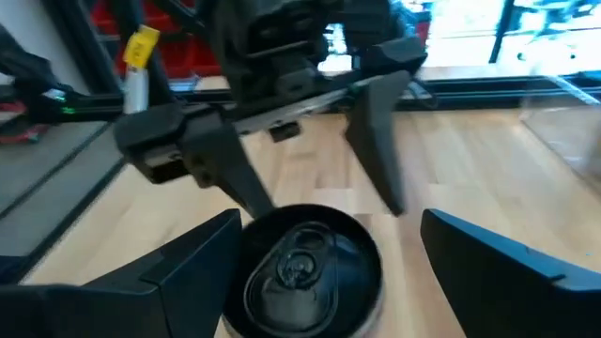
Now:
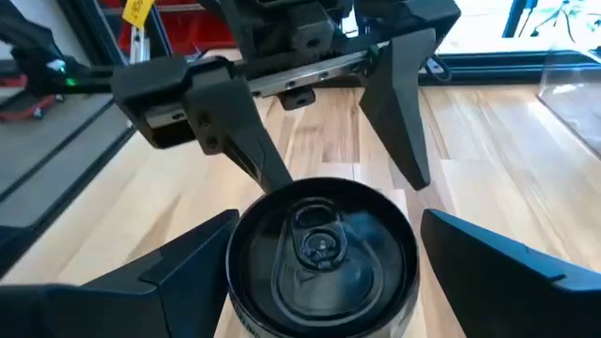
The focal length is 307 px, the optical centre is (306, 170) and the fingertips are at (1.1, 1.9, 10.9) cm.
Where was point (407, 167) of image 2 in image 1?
[386, 196]
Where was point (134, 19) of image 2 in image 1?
[135, 61]
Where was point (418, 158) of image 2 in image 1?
[394, 188]
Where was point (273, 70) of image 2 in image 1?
[260, 111]
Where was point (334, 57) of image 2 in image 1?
[317, 95]
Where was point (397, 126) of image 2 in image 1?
[375, 159]
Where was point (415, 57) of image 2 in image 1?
[390, 96]
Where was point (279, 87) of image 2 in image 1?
[266, 125]
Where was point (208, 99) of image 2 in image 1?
[201, 144]
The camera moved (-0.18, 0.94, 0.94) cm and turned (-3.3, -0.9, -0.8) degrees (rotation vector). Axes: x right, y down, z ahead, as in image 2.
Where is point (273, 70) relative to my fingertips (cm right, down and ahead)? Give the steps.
Match in image 1: (260, 111)
Lens distortion: small
Corrected for the turn = (260, 111) rotated by (3.3, 0.9, 0.8) degrees = (265, 92)
Shift in y = 92 − 70 = 22 px
Pixels from centre = 92 − 170 = -78 px
Depth = (focal length × move down − pixels from centre × move ahead) / shift = (307 × 0.94 − (-78) × 0.94) / 22 = (288.58 − (-73.32)) / 22 = 361.9 / 22 = 16.4 cm
Right of the camera = (x − centre x) × depth / focal length = (273 − 306) × 16.4 / 307 = -1.8 cm
Down from the camera = (y − centre y) × depth / focal length = (70 − 170) × 16.4 / 307 = -5.3 cm
Offset = (right, down, depth) − fingertips = (-1.8, -5.3, 16.4) − (1.1, 1.9, 10.9) = (-2.9, -7.2, 5.5) cm
Between the fingers? no
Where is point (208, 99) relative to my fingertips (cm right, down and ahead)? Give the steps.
Match in image 1: (201, 144)
Lens distortion: small
Corrected for the turn = (201, 144) rotated by (3.3, 0.9, 0.8) degrees = (206, 125)
Shift in y = 125 − 99 = 26 px
Pixels from centre = 125 − 170 = -45 px
Depth = (focal length × move down − pixels from centre × move ahead) / shift = (307 × 0.94 − (-45) × 0.94) / 26 = (288.58 − (-42.3)) / 26 = 330.88 / 26 = 12.7 cm
Right of the camera = (x − centre x) × depth / focal length = (208 − 306) × 12.7 / 307 = -4.1 cm
Down from the camera = (y − centre y) × depth / focal length = (99 − 170) × 12.7 / 307 = -2.9 cm
Offset = (right, down, depth) − fingertips = (-4.1, -2.9, 12.7) − (1.1, 1.9, 10.9) = (-5.2, -4.8, 1.8) cm
Between the fingers? no
